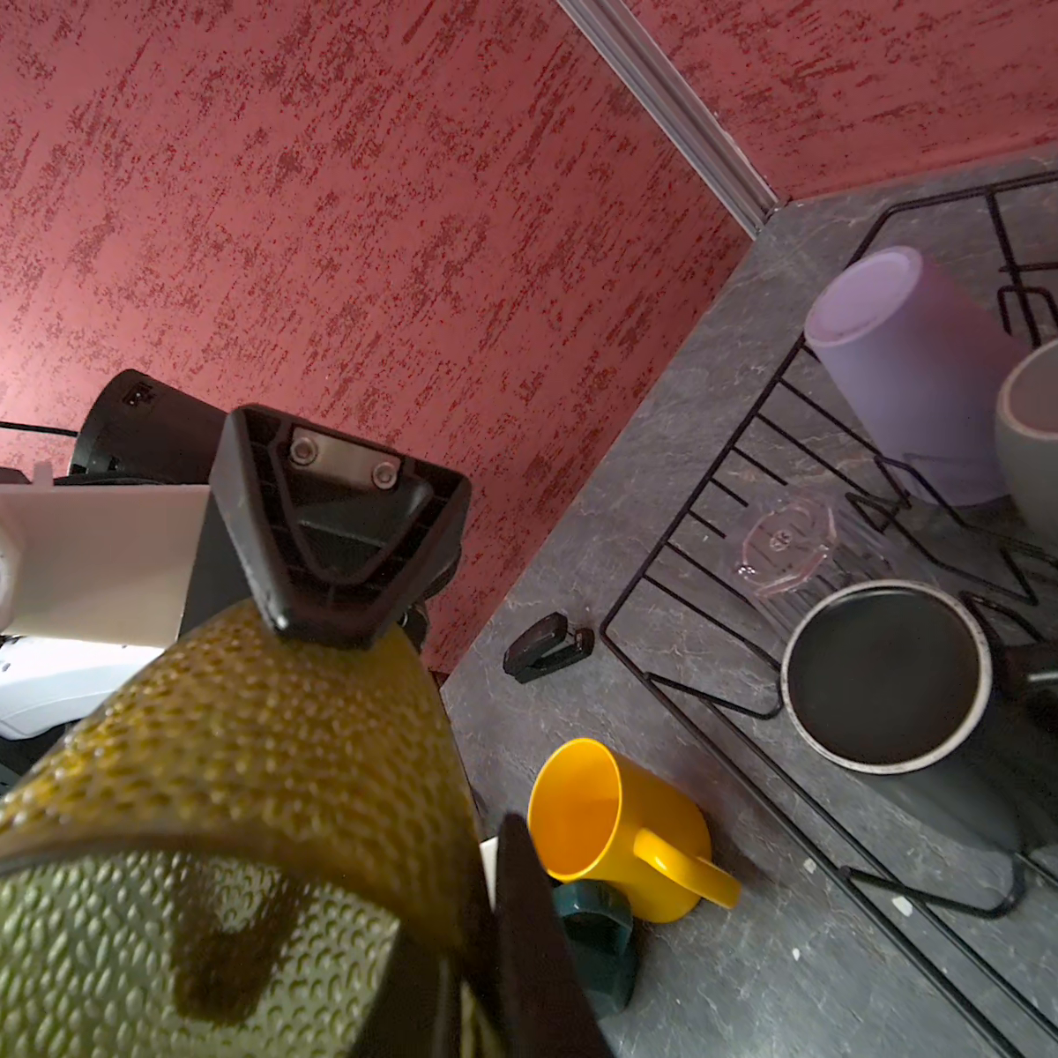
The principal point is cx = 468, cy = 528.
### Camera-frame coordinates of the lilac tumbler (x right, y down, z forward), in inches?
(8.9, -3.0, 11.8)

